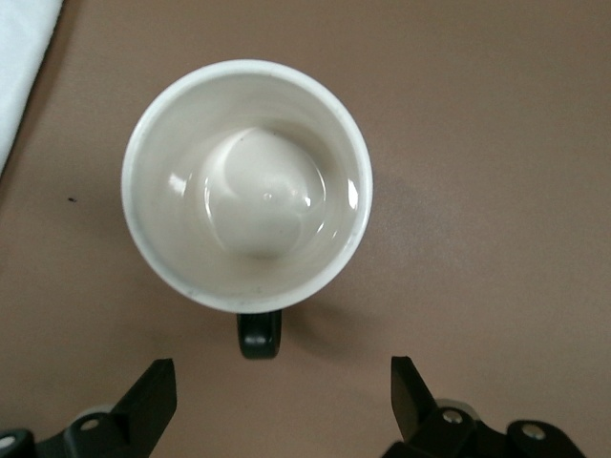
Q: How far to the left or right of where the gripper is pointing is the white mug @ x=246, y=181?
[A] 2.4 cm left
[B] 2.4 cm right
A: [A]
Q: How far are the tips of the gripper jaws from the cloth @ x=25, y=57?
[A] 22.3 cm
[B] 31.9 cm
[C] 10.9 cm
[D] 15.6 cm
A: [A]
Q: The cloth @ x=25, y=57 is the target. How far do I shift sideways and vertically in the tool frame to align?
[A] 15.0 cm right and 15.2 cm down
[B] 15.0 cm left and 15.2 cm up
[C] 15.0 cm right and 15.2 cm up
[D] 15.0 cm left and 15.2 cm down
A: [B]
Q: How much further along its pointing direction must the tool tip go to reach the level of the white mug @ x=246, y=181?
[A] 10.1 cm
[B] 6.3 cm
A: [B]
